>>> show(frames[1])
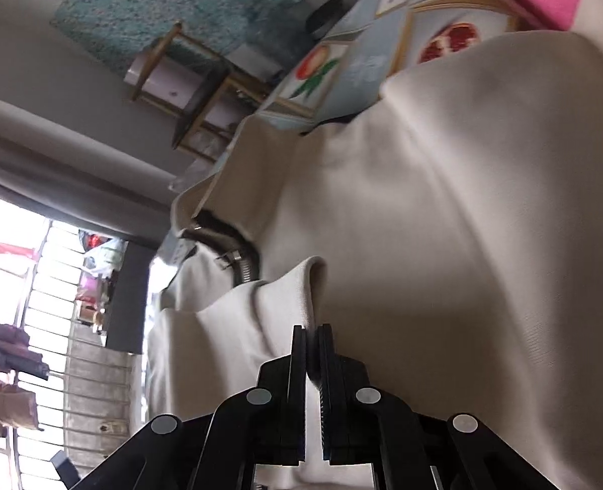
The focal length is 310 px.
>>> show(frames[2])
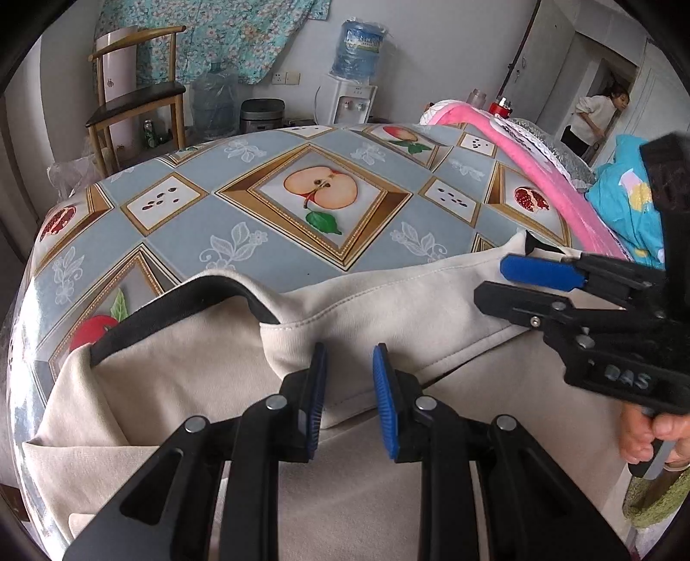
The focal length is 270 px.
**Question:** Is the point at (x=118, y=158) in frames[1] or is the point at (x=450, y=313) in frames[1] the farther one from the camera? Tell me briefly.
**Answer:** My answer is the point at (x=118, y=158) in frames[1].

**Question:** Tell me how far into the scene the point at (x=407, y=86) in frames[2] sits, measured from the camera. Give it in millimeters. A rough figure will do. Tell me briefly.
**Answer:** Close to 1419 millimetres.

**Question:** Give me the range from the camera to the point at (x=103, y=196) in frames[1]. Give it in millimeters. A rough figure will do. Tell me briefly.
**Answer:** It's about 1429 millimetres away.

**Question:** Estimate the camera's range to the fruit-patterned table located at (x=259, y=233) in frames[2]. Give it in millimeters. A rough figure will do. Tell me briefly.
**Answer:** Maybe 177 millimetres.

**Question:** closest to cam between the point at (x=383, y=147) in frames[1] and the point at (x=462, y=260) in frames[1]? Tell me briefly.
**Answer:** The point at (x=462, y=260) in frames[1] is in front.

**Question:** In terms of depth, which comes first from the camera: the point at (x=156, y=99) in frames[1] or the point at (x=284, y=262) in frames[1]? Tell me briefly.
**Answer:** Looks like the point at (x=284, y=262) in frames[1].

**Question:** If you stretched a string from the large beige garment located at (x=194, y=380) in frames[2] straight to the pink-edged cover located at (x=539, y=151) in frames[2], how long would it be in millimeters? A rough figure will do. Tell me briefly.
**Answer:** I get 816 millimetres.

